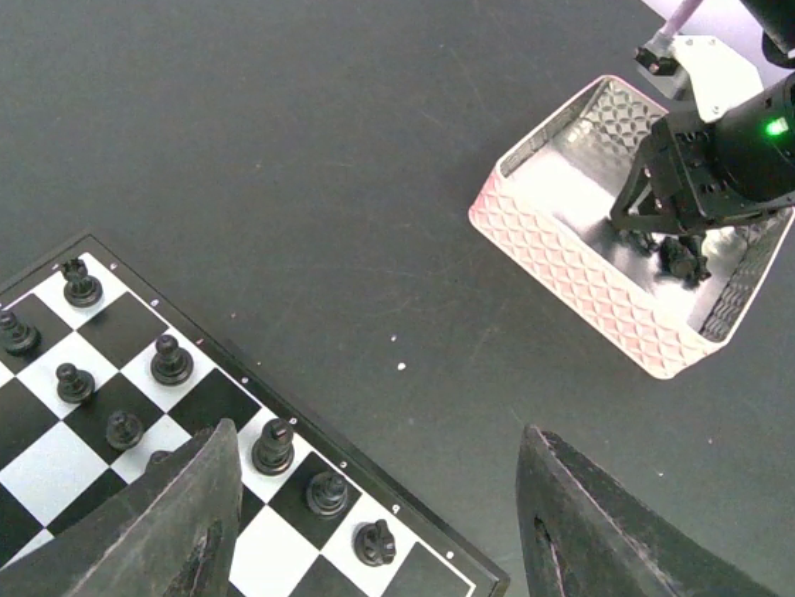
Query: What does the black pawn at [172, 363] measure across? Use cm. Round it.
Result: Something like 2 cm.
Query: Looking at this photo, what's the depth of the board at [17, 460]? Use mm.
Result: Somewhere near 235 mm.
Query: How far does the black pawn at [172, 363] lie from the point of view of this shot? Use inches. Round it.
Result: It's roughly 10 in from the lens.
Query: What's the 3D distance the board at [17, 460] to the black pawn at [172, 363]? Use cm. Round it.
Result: Around 7 cm.
